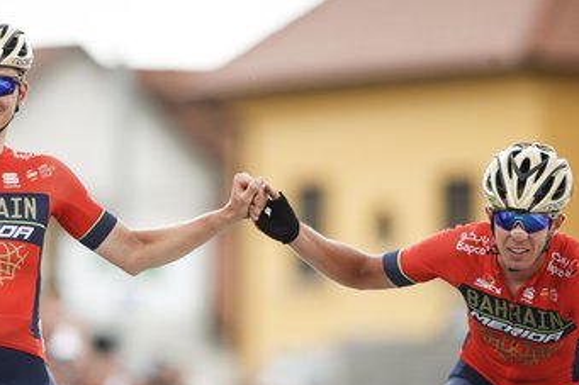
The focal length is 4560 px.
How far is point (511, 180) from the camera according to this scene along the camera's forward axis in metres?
19.3

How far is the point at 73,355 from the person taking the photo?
40452 mm

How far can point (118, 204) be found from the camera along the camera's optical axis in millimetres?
71278

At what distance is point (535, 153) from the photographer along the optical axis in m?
19.5

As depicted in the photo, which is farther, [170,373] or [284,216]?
[170,373]

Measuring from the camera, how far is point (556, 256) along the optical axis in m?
19.8

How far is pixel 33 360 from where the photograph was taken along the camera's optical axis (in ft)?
59.6

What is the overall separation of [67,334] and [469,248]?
21456 mm

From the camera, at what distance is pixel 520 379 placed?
20.4 metres

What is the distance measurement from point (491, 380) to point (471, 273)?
0.69 m

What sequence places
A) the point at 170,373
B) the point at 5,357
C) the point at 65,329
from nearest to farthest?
the point at 5,357, the point at 65,329, the point at 170,373

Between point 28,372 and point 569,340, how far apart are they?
3.18m

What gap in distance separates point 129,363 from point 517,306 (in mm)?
43937

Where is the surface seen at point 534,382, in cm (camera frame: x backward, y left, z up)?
(-2038, -109, -85)

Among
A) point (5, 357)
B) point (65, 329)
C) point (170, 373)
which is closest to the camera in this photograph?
point (5, 357)

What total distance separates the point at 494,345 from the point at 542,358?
0.23 m

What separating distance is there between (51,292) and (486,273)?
2694 centimetres

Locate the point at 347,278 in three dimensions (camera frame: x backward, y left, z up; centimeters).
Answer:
(-2069, -26, -39)

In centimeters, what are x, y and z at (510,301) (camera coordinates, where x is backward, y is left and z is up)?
(-1989, -96, -47)

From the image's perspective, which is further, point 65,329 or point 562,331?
point 65,329

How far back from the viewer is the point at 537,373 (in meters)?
20.3

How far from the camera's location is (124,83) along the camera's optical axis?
65060 millimetres

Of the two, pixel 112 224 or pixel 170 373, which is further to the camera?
pixel 170 373
